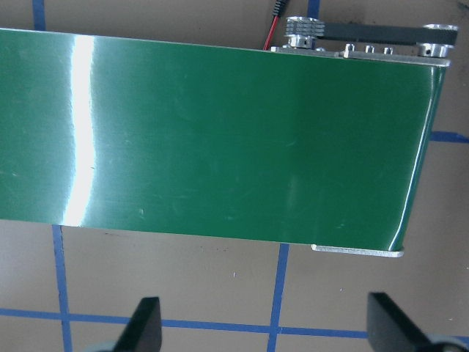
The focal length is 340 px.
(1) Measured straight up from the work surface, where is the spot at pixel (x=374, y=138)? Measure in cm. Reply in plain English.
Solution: Relative to the work surface, the height of the spot at pixel (x=374, y=138) is 6.9 cm.
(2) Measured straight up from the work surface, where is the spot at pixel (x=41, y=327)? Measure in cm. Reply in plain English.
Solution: Relative to the work surface, the height of the spot at pixel (x=41, y=327) is 0.0 cm.
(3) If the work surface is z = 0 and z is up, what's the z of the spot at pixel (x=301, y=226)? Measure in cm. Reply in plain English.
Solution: Measured up from the work surface, the spot at pixel (x=301, y=226) is at 7.3 cm.
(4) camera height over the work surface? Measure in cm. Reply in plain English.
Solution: The camera is 32.9 cm above the work surface.
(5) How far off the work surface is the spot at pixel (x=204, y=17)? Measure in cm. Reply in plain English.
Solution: The spot at pixel (x=204, y=17) is 0.0 cm above the work surface.
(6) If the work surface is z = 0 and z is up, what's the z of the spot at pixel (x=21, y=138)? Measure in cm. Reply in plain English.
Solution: Relative to the work surface, the height of the spot at pixel (x=21, y=138) is 6.9 cm.
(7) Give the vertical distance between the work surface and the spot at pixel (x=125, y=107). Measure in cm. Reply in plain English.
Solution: Measured up from the work surface, the spot at pixel (x=125, y=107) is at 6.8 cm.
